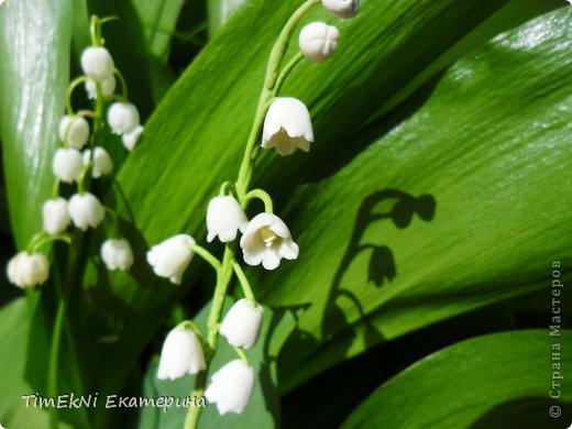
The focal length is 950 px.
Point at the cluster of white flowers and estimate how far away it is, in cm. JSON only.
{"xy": [79, 167], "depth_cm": 18.4}
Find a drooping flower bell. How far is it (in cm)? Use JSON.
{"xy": [267, 242], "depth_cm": 13.9}
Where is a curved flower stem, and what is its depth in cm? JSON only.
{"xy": [244, 284], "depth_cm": 13.5}
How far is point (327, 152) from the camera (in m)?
0.180
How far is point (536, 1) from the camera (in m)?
0.180
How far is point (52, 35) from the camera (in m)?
0.193
